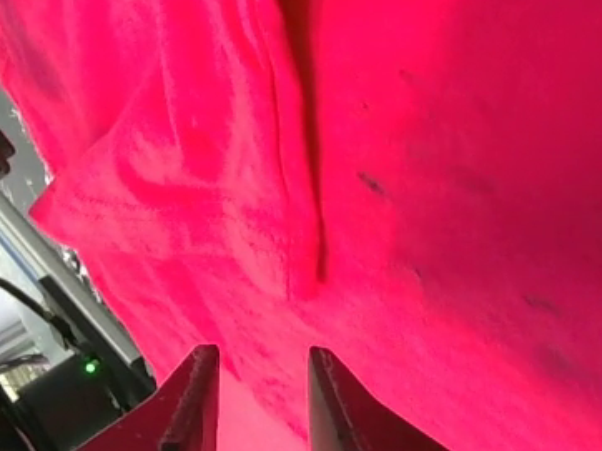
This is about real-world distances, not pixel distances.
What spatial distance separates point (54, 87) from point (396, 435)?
0.711 feet

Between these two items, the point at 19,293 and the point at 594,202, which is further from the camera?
the point at 19,293

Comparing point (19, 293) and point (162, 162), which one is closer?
point (162, 162)

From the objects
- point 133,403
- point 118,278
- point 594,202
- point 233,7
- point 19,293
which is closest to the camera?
point 594,202

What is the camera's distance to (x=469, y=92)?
114 mm

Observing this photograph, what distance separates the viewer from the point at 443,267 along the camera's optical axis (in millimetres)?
140

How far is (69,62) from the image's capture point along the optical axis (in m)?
0.227

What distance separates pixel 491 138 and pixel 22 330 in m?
0.767

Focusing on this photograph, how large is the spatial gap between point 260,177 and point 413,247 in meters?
0.041

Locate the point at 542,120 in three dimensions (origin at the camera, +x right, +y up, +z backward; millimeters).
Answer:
(38, 16, -106)

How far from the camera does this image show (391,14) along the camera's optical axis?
0.119 meters

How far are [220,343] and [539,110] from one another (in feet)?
0.615

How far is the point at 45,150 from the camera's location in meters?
0.311

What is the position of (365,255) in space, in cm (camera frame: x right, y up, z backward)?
(1.5, -0.8, -16.1)

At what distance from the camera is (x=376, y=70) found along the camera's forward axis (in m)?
0.128

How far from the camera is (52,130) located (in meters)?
0.288

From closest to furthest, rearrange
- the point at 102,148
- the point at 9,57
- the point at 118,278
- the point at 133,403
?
the point at 102,148 < the point at 9,57 < the point at 118,278 < the point at 133,403

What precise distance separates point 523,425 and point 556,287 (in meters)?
0.042

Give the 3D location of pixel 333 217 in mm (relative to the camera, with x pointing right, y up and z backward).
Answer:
(8, 2, -164)

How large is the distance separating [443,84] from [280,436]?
192mm

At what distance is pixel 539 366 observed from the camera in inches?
5.21

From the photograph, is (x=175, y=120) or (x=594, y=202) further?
(x=175, y=120)

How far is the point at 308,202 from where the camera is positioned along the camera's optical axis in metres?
0.162
